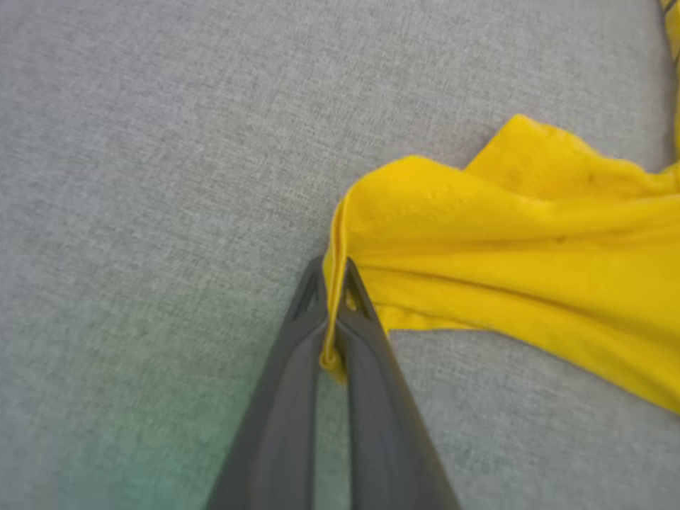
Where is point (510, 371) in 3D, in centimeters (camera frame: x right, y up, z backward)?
(4.8, -3.3, -10.1)

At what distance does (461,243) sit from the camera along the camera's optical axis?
10.1 cm

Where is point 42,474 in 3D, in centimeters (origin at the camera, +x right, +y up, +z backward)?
(-7.7, -5.8, -8.3)

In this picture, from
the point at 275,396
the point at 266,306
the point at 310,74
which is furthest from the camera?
the point at 310,74

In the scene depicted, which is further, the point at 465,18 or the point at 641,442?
the point at 465,18

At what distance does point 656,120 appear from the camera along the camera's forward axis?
0.435 feet

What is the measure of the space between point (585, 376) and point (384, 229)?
74 millimetres

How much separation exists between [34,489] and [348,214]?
0.11 m

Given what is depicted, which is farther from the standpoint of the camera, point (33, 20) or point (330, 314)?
point (33, 20)

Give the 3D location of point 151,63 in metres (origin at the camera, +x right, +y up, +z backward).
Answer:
(-0.064, 0.065, -0.110)

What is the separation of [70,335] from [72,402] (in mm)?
18

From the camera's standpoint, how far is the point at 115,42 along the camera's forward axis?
111 millimetres

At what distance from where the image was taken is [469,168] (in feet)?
0.36

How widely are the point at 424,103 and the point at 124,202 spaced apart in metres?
0.10

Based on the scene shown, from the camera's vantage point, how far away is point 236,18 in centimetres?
11.9

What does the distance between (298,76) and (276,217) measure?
0.05 m

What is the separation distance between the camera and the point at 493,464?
97 millimetres

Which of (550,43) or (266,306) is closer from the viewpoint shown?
(266,306)

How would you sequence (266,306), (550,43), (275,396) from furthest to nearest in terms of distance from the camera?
(550,43) > (266,306) > (275,396)

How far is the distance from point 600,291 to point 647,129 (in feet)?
0.25

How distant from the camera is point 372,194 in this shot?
9.7 centimetres

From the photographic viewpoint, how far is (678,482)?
0.10 m

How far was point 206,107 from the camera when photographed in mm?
107
